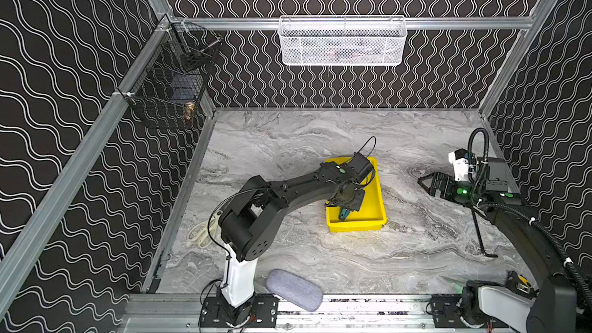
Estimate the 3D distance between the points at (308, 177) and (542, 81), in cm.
82.9
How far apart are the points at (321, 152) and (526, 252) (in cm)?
70.8
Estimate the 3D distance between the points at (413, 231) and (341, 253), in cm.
23.7
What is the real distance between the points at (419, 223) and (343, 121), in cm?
50.0
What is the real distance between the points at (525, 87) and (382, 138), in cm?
53.0
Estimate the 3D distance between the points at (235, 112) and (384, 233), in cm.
77.7
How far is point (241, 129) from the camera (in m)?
1.164
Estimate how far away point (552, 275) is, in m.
0.440
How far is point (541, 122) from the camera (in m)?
0.913
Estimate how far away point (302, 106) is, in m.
1.270
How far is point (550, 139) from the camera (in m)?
0.878
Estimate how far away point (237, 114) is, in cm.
121.4
